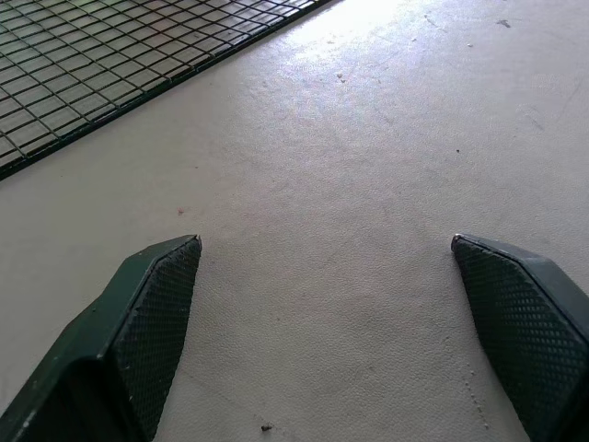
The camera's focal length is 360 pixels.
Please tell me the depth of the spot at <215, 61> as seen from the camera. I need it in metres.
0.163 m
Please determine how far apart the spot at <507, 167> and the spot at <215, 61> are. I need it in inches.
5.0 in
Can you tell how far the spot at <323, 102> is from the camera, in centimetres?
14.4 cm
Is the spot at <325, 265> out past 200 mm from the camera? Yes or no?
no
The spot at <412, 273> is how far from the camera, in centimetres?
9.9 cm
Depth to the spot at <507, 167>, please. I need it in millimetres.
124 mm
